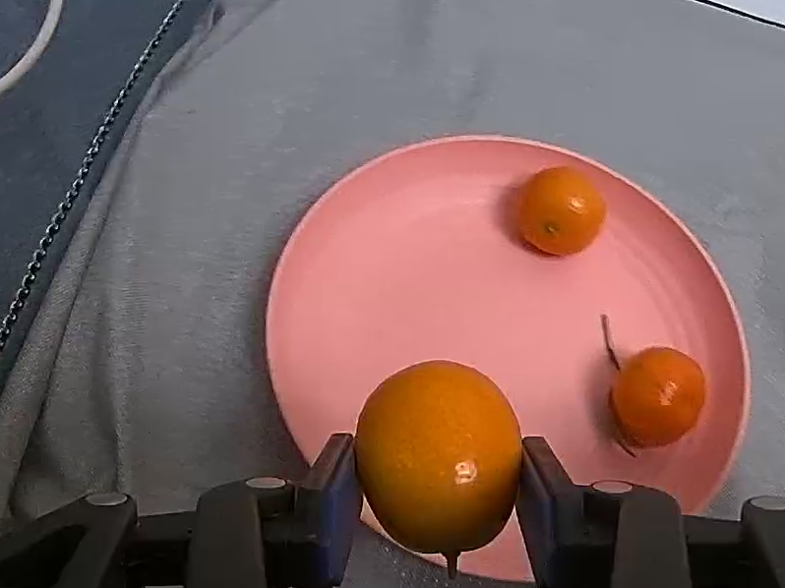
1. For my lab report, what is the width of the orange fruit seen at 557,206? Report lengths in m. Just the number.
0.037
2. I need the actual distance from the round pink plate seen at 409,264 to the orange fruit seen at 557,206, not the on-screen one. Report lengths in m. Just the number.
0.067
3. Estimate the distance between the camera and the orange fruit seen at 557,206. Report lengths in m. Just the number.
0.308
